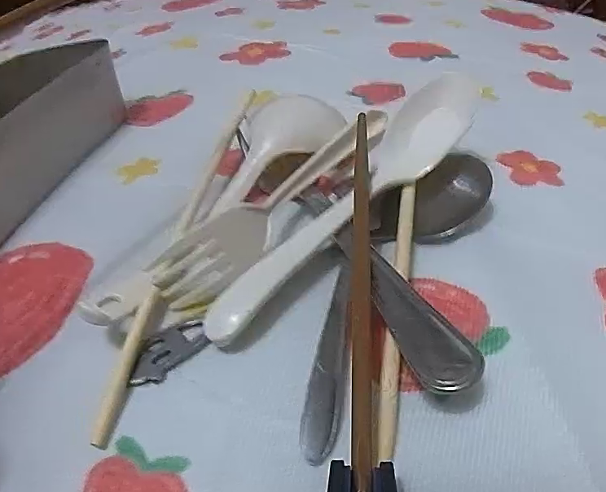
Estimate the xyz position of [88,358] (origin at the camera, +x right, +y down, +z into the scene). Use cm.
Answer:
(-7.7, 3.6, 16.4)

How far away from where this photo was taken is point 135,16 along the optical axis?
563 millimetres

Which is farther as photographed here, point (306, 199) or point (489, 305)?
point (306, 199)

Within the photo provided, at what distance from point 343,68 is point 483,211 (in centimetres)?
18.0

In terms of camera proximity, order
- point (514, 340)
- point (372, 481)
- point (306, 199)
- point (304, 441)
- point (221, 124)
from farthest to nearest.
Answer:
1. point (221, 124)
2. point (306, 199)
3. point (514, 340)
4. point (304, 441)
5. point (372, 481)

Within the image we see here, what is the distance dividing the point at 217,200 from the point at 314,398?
0.105m

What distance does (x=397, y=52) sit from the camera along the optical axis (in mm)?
363

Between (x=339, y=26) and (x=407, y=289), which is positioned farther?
(x=339, y=26)

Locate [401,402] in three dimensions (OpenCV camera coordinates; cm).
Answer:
(2.9, 4.5, 13.9)

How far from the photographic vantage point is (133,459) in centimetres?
13.3

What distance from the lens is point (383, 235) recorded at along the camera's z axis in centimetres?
19.0

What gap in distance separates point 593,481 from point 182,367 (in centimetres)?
13.2

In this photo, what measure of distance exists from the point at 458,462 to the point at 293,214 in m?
0.123

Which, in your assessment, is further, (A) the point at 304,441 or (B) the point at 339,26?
(B) the point at 339,26

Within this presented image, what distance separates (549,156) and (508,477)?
18.3 centimetres

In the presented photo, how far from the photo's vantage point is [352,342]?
0.465 ft

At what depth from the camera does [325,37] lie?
399 millimetres

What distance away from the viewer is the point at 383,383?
0.463 feet

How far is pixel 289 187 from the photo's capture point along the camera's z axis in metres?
0.203

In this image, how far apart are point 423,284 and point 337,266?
0.104 ft

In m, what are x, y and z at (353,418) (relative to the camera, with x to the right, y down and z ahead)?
(0.013, 0.045, 0.127)

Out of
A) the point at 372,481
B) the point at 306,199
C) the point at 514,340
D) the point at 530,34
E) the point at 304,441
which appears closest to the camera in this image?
the point at 372,481

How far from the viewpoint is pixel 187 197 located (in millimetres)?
230
